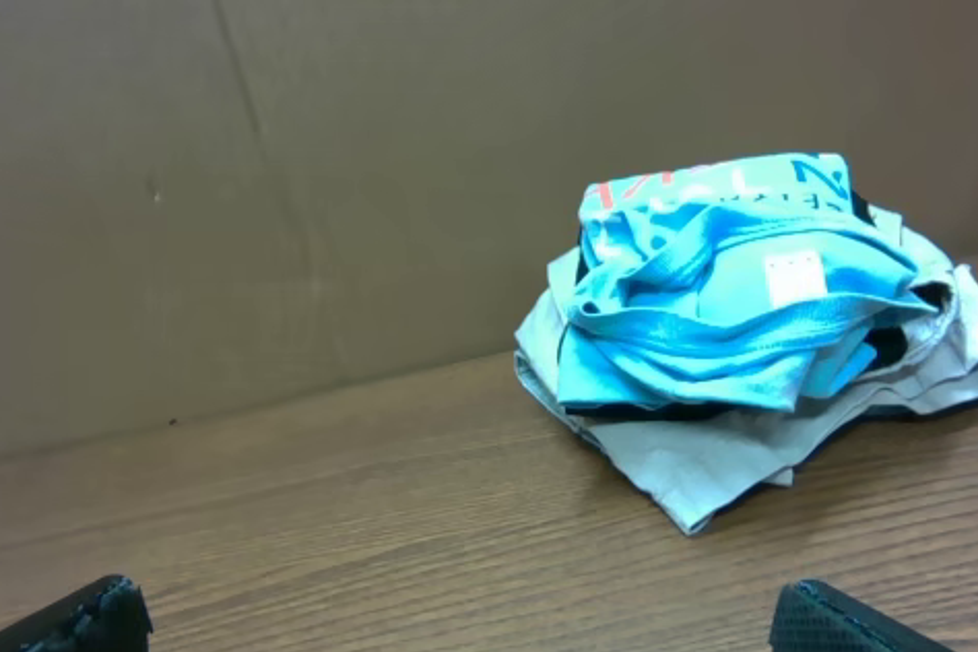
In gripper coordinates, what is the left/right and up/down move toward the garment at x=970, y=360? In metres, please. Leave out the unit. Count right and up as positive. 0.286, -0.079
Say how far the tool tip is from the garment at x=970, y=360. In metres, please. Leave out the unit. 0.403
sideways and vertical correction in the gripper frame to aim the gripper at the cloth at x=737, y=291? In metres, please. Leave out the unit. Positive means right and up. 0.139, -0.033
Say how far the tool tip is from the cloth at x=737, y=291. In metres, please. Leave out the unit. 0.288
